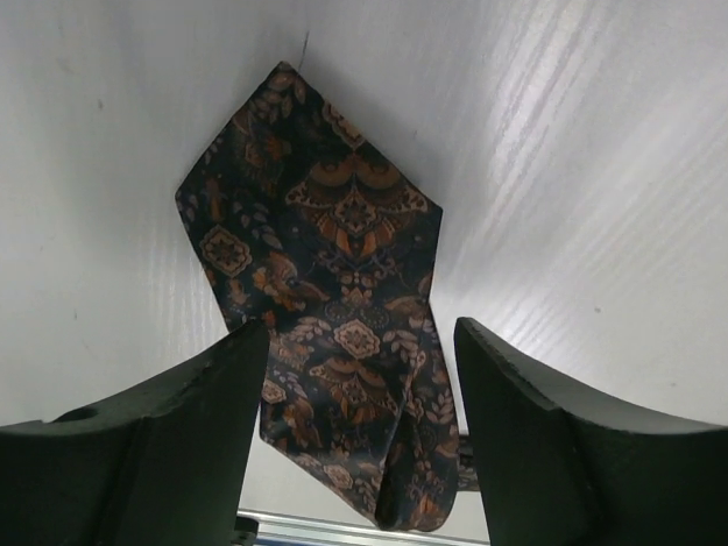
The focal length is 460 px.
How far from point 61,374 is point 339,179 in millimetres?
175

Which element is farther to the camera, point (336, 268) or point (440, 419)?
point (440, 419)

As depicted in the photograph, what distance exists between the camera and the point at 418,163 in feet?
0.429

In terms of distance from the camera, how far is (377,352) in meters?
0.161

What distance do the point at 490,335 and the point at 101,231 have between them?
0.129 m

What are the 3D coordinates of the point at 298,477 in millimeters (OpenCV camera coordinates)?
(-40, 124, 279)

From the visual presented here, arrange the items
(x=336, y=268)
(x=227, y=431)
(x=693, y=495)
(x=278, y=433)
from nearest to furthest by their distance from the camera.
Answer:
(x=693, y=495)
(x=227, y=431)
(x=336, y=268)
(x=278, y=433)

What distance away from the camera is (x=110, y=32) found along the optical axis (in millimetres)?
111

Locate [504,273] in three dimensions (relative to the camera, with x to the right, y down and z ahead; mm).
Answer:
(48, 0, 158)

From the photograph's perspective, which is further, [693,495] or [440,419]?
[440,419]

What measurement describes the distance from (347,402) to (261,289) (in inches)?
2.39

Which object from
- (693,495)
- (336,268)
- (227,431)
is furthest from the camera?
(336,268)

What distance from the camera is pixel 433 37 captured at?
11.0cm

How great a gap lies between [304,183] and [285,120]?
17 millimetres

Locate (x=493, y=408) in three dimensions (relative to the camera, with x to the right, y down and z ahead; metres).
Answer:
(0.031, 0.032, 0.109)

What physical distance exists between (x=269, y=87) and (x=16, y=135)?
80mm

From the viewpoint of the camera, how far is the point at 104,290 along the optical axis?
0.172 m

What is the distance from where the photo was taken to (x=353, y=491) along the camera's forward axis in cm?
20.6

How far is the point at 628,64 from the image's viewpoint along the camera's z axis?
0.113 metres

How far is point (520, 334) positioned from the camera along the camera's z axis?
0.590 feet

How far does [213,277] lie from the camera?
0.501 ft

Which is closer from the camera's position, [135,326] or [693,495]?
[693,495]

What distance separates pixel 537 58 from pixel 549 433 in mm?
87
